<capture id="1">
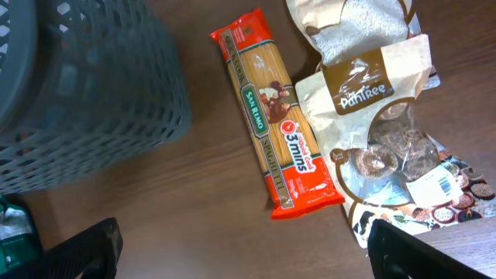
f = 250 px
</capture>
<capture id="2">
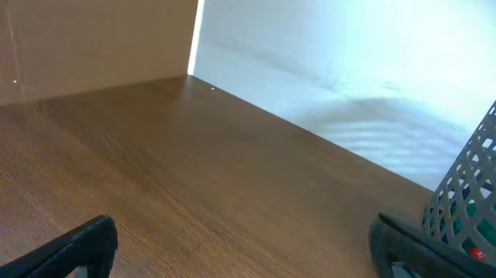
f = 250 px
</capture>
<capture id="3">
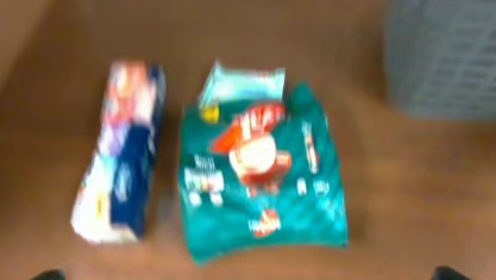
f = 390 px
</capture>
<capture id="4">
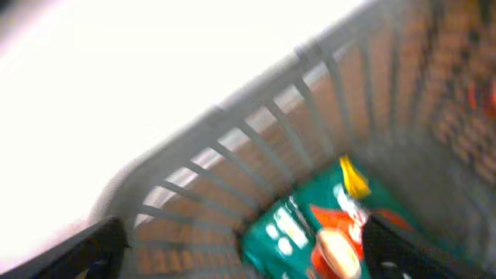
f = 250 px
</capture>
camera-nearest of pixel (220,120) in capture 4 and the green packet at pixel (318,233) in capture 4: pixel (220,120) in capture 4
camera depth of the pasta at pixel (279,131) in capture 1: 0.34 m
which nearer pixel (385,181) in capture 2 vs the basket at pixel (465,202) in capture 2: the basket at pixel (465,202) in capture 2
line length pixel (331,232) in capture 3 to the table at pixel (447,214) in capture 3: 0.17 m
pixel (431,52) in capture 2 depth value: 0.48 m
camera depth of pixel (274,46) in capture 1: 0.37 m
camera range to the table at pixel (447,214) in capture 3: 0.49 m
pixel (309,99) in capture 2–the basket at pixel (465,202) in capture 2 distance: 0.38 m
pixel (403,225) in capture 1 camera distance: 0.30 m
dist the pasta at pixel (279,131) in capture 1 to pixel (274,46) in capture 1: 0.13 m
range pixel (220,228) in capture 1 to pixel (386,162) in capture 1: 0.25 m
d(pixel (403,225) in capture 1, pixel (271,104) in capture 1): 0.22 m
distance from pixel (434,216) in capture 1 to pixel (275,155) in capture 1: 0.20 m
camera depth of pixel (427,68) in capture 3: 0.46 m
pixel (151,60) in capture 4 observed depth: 0.34 m
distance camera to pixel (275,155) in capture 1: 0.34 m
